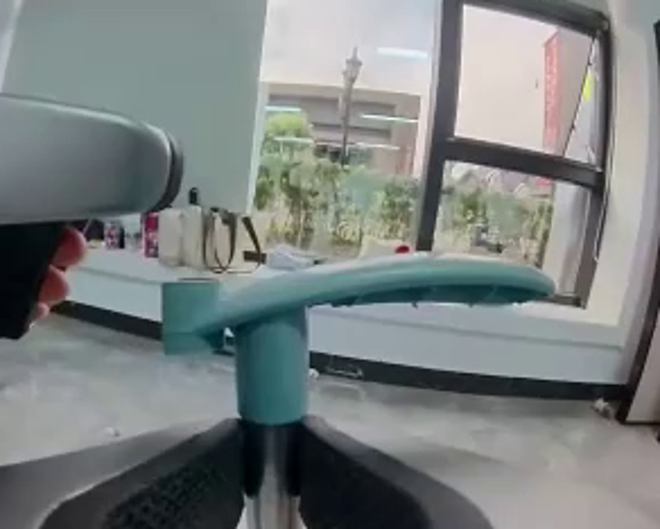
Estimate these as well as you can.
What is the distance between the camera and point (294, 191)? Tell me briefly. 1.69 m.
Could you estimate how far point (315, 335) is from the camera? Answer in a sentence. It's 1.47 m away.
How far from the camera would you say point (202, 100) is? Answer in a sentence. Point (202, 100) sits about 1.50 m away.
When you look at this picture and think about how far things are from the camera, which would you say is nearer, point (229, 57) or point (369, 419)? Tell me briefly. point (369, 419)
